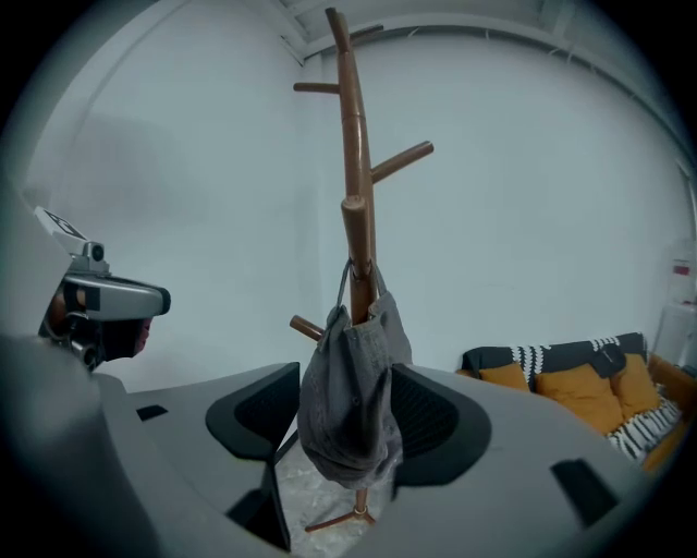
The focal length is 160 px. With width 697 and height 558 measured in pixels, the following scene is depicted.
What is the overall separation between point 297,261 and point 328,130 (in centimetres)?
67.2

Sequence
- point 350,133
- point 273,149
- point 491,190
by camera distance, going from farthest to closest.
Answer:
point 273,149
point 491,190
point 350,133

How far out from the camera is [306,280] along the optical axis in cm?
78.4

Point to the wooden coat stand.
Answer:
(354, 176)

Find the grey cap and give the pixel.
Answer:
(349, 393)

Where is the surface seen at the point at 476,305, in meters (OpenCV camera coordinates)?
(0.502, 0.095, 0.547)

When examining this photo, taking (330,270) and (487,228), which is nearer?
(487,228)

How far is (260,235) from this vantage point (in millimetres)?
571

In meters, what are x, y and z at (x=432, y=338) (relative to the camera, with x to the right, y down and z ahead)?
(0.352, 0.237, 0.621)

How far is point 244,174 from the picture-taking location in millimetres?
463

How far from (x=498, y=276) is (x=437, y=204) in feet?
1.195

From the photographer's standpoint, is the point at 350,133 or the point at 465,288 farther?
the point at 465,288

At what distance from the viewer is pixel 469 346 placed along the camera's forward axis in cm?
57.0

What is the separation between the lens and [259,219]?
558 millimetres

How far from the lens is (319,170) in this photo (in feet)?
2.228

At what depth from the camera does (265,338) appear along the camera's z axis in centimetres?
61.3

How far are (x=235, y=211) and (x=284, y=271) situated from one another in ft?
1.055

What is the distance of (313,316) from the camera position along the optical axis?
0.812 meters

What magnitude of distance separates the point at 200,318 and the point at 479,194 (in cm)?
102.9
